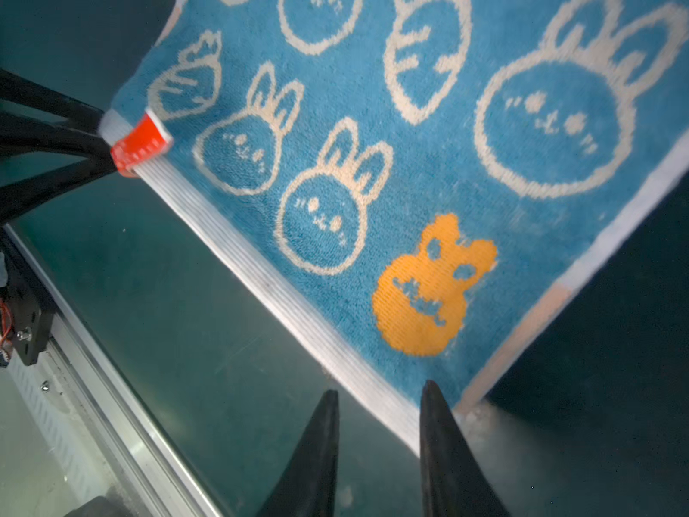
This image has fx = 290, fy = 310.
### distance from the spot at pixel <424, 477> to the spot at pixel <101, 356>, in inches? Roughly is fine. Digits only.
11

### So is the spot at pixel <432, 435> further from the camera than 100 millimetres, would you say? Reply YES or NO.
NO.

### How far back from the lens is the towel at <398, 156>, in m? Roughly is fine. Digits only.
0.12

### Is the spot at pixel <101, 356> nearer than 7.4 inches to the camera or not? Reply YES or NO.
NO.

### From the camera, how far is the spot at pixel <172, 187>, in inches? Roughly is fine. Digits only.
6

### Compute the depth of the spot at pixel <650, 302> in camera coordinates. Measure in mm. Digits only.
90

